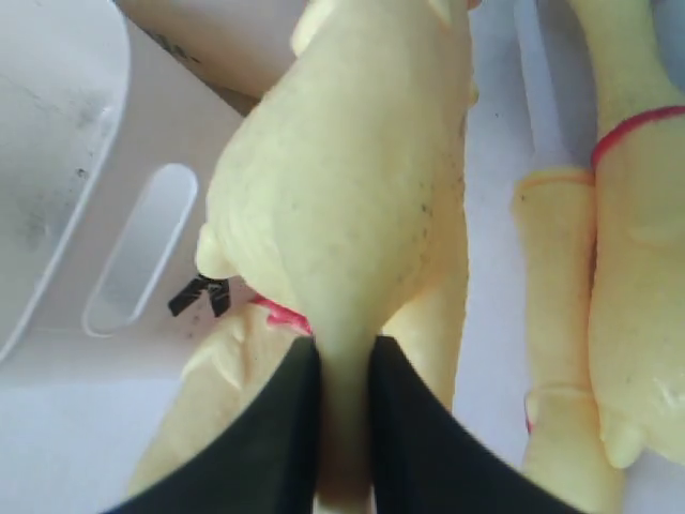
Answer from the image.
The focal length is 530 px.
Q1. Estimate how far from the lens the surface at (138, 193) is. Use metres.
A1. 0.211 m, roughly.

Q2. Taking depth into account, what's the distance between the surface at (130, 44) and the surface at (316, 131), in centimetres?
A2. I'd say 12.2 cm.

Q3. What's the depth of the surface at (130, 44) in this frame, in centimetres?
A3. Roughly 20.1 cm from the viewpoint.

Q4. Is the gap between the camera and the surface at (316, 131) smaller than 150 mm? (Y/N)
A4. Y

